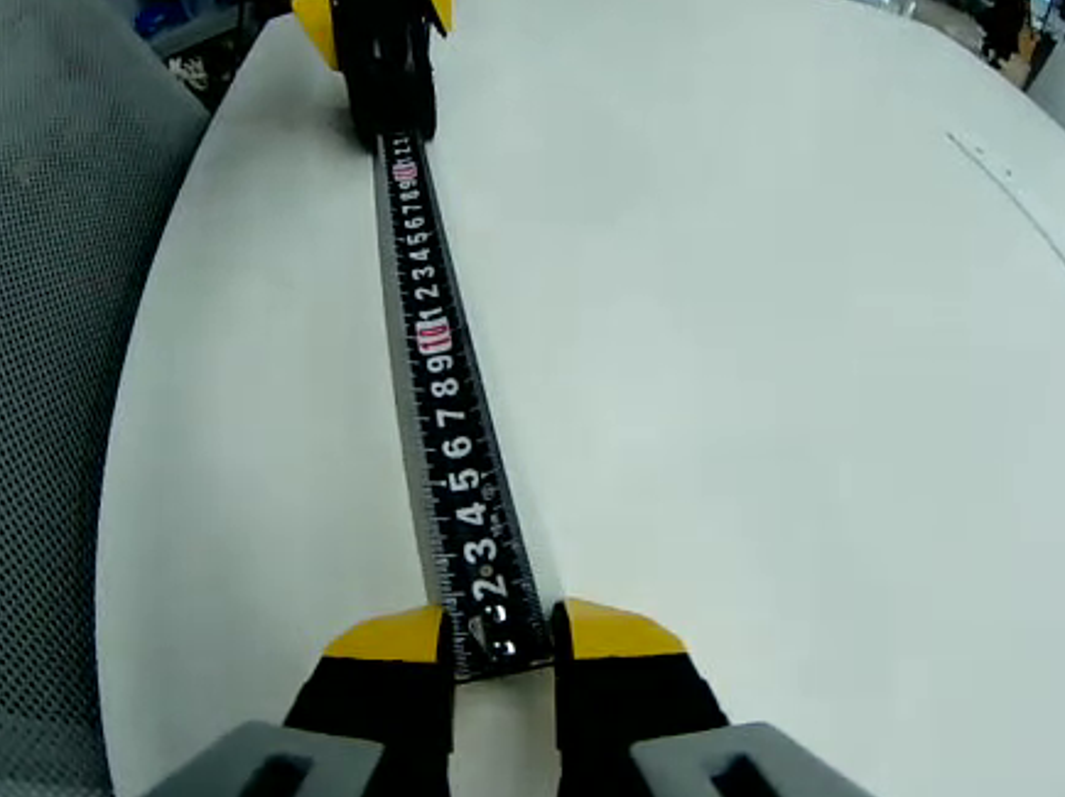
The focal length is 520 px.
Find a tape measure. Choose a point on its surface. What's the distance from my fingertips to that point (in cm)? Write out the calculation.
Where the fingertips would meet: at (525, 601), depth ≈ 12.5 cm
Tape measure: at (465, 516), depth ≈ 12.8 cm
Ahead = object depth − fingertip depth = 12.8 − 12.5 = 0.3 cm
Right of the fingertips ≈ -1.5 cm
Down from the fingertips ≈ -2.3 cm
Distance = √(ahead² + right² + down²) = √(0.3² + (-1.5)² + (-2.3)²) = 2.8 cm
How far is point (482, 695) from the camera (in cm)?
11.2
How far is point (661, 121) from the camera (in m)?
0.266
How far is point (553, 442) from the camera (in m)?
0.156
